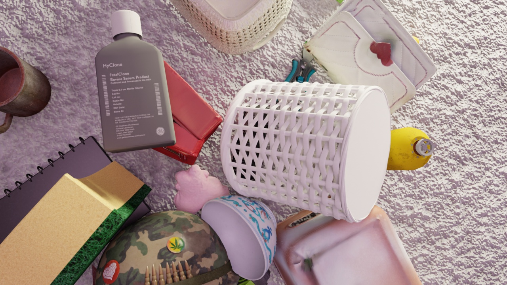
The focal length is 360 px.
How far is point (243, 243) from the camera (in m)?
0.555
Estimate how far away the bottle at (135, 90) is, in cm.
46.2
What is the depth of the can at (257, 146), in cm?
63.2
